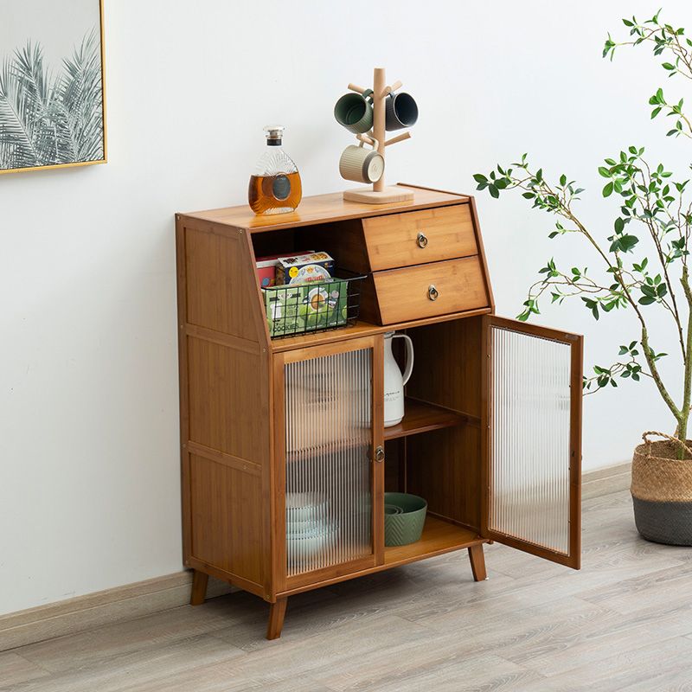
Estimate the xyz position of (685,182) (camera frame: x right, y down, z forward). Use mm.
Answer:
(943, -453, 5388)

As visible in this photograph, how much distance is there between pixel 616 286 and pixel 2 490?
180cm

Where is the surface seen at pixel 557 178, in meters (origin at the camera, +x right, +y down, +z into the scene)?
(0.62, -0.49, 5.67)

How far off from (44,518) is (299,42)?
1318mm

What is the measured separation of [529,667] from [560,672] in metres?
0.07

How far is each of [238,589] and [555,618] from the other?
2.74 feet

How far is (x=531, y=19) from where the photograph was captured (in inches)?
214

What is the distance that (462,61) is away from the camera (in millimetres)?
5261

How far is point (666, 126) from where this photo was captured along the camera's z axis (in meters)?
6.04

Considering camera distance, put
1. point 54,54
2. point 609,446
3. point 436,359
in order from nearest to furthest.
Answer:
point 54,54
point 436,359
point 609,446

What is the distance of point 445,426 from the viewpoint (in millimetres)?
5003

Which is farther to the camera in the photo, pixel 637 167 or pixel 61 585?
pixel 637 167

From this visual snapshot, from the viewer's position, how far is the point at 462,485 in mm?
5089

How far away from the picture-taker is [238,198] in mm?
4740

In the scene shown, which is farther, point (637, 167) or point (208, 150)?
point (637, 167)

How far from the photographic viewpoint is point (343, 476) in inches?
180

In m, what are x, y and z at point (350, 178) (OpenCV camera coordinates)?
(0.01, -0.41, 4.76)

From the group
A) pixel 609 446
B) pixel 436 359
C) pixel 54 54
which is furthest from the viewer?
pixel 609 446

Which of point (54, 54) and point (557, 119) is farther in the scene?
point (557, 119)

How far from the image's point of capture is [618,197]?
234 inches

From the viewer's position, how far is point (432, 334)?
5089 millimetres

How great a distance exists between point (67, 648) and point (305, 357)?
88 cm

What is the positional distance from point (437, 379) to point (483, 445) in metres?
0.27
